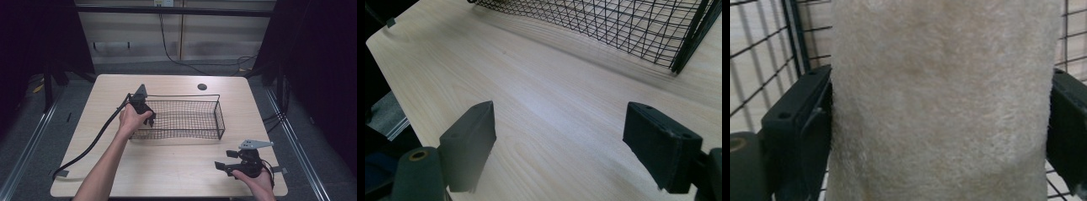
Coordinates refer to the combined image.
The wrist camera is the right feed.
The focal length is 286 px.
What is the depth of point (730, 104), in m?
0.14
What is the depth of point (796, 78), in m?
0.14
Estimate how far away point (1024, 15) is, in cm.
6.5
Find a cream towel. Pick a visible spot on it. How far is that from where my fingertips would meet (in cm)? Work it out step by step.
Where the fingertips would meet: at (928, 83), depth ~ 11.4 cm
Cream towel: at (942, 98), depth ~ 6.6 cm
Forward = object depth - fingertip depth = 6.6 - 11.4 = -4.8 cm
Right of the fingertips ~ -0.1 cm
Down from the fingertips ~ 0.0 cm
Straight-line distance = sqrt(forward**2 + right**2 + down**2) = sqrt((-4.8)**2 + (-0.1)**2 + 0.0**2) = 4.8 cm
